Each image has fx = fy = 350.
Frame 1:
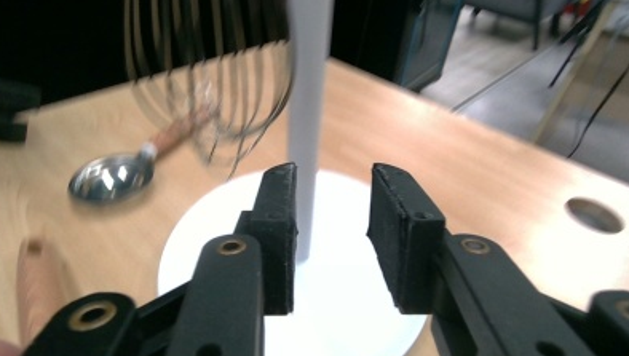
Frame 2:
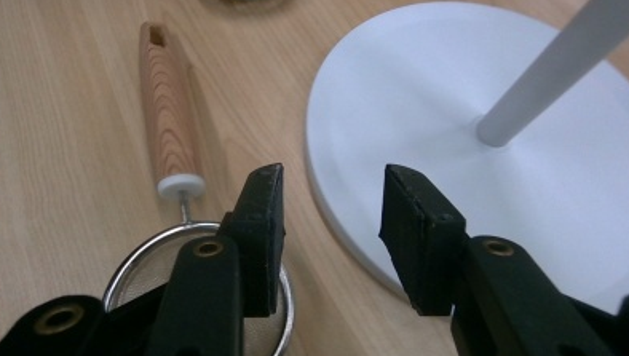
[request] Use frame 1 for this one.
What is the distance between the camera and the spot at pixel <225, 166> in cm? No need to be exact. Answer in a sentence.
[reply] Its depth is about 37cm.
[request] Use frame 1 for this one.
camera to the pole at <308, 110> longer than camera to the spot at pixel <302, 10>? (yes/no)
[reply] Yes
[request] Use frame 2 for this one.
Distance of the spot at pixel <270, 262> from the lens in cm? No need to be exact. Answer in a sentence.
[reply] The depth is 8cm.
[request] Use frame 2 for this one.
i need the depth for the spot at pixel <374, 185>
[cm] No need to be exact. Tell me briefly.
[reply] Looks like 17cm.
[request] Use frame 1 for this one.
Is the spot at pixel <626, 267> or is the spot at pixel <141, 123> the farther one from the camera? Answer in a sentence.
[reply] The spot at pixel <141, 123> is further.
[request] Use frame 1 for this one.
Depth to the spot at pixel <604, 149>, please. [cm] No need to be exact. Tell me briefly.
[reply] Depth: 164cm.
